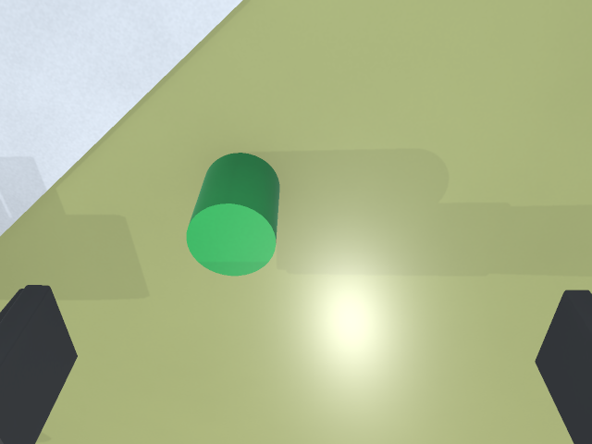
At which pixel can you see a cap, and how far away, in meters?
(235, 215), 0.103 meters

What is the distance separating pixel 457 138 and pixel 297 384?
0.333 feet

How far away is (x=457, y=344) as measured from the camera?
0.523ft

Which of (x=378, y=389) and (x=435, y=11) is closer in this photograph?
(x=435, y=11)

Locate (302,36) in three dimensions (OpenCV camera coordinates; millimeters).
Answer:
(2, -40, 106)

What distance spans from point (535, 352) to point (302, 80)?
120 mm

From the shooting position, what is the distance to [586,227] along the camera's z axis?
0.133 meters

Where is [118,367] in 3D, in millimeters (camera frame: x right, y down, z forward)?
(-61, 50, 167)

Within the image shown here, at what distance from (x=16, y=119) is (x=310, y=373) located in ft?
0.384

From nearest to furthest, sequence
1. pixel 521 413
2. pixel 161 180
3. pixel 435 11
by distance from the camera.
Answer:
pixel 435 11, pixel 161 180, pixel 521 413

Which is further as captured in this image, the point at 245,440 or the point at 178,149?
the point at 245,440

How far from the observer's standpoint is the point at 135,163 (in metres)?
0.123

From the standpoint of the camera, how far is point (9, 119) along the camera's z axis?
0.380ft

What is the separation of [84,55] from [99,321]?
85 mm

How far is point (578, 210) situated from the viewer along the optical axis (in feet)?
0.427

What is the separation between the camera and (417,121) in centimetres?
11.6

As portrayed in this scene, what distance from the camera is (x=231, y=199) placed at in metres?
0.102

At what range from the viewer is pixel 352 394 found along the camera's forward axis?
0.572 feet
